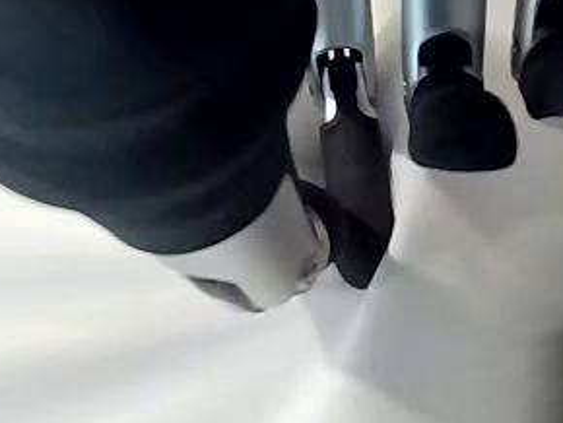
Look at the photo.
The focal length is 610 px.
viewer distance to pixel column 115, row 173	0.066 m
distance from camera to pixel column 301, row 183	0.116 m
camera range to pixel column 527, row 63	0.125 m
closer one (pixel column 336, row 61, pixel column 266, row 293)	pixel column 266, row 293
farther item, pixel column 253, row 272 vs pixel column 360, row 103	pixel column 360, row 103
spatial distance pixel column 360, row 103 to pixel column 115, row 173	0.091 m
